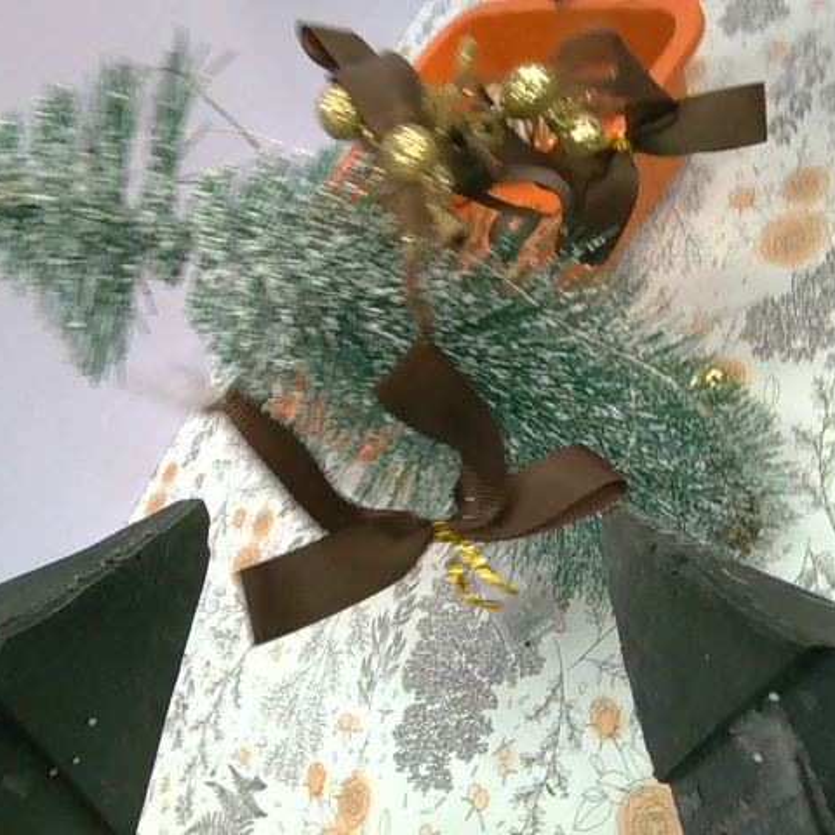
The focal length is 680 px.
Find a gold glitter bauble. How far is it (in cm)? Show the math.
Pixel: (340, 120)
Endpoints: (325, 89), (347, 138)
Apparent size = √((347 − 325)² + (138 − 89)²) = 54 px
Real size ≈ 1.4 cm
Depth = focal length × real size ÷ apparent size = 680 × 1.4 ÷ 54 = 17.6 cm
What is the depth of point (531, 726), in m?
0.402
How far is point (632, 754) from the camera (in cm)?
36.2
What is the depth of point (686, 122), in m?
0.230
